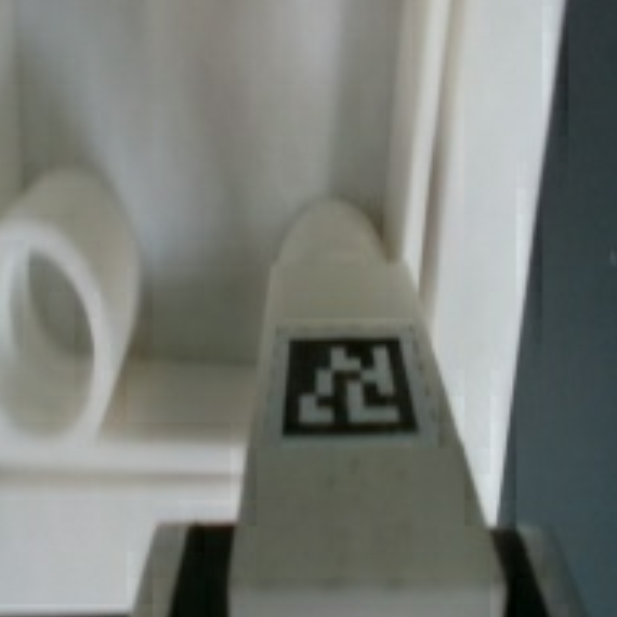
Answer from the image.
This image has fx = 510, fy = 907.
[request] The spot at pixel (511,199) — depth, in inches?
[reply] 4.4 in
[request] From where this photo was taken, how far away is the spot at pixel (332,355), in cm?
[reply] 8.4 cm
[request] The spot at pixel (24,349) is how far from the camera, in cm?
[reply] 13.1 cm
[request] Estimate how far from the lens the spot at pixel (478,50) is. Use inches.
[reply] 4.1 in
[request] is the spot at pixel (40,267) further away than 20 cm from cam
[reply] no
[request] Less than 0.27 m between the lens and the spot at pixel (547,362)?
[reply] yes
